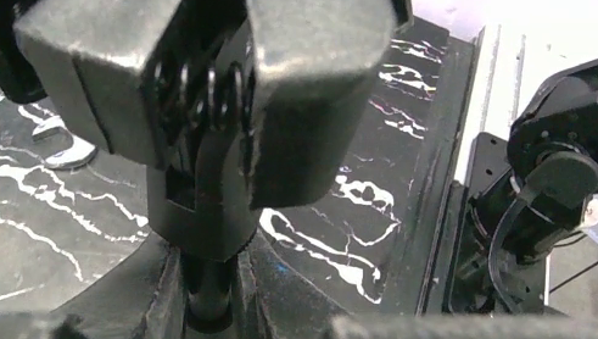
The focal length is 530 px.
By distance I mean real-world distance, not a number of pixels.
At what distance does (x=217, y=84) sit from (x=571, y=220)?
362 mm

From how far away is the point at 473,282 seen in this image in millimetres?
419

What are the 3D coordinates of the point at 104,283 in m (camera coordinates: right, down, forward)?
(-0.034, 0.020, 0.089)

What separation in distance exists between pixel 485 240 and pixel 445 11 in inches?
12.36

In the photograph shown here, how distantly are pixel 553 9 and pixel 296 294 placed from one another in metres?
0.625

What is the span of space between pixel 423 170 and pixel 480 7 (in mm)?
263

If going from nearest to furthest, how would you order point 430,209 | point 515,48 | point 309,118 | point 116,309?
1. point 309,118
2. point 116,309
3. point 430,209
4. point 515,48

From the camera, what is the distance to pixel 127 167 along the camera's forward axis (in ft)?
1.270

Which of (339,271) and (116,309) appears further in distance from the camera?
(339,271)

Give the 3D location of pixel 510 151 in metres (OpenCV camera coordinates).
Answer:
(0.140, -0.012, 0.376)

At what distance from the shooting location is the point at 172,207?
97 mm

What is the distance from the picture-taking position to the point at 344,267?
1.295 feet

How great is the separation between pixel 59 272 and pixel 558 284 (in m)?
0.379

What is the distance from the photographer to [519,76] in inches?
23.84

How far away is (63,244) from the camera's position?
0.336m

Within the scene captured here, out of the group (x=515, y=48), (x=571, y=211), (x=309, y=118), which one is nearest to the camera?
(x=309, y=118)

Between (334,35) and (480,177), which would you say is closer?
(334,35)

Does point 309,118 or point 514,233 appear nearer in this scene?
point 309,118

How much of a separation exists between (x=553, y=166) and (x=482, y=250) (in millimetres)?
109

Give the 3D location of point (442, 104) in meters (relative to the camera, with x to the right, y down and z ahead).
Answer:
(0.139, -0.065, 0.545)

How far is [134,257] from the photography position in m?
0.102

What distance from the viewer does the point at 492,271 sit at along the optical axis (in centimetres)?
40.3

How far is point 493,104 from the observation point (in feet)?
1.842
